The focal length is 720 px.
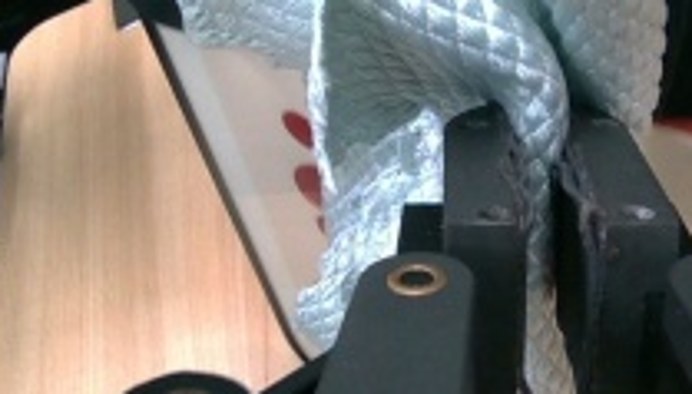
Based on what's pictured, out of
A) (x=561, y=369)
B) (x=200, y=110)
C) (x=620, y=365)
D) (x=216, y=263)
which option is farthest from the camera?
(x=216, y=263)

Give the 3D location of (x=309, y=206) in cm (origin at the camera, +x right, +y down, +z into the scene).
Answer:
(-0.8, 0.2, 17.5)

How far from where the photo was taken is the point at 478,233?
7.3 centimetres

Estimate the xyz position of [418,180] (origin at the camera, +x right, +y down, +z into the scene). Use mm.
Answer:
(10, -2, 100)

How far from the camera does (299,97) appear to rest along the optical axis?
0.477 ft

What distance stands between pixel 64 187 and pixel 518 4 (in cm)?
31.7

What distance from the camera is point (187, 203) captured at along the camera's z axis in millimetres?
328

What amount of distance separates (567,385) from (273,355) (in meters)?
0.189

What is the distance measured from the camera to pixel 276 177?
174 millimetres

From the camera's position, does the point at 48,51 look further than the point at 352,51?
Yes

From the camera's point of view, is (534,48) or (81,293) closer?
(534,48)

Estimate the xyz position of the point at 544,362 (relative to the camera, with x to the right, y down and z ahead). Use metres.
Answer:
(0.026, 0.022, 0.095)

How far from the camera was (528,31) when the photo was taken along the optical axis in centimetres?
8.2

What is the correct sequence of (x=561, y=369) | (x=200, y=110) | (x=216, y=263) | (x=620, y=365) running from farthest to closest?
1. (x=216, y=263)
2. (x=200, y=110)
3. (x=561, y=369)
4. (x=620, y=365)

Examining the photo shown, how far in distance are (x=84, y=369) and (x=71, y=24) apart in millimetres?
208

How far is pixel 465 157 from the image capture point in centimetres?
8.4

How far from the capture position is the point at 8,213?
0.367 meters

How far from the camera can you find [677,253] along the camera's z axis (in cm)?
6.9

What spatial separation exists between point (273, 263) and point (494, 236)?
14.1 centimetres

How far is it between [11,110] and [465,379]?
0.397m

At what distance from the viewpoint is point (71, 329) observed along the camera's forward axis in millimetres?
318

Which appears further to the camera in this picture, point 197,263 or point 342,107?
point 197,263
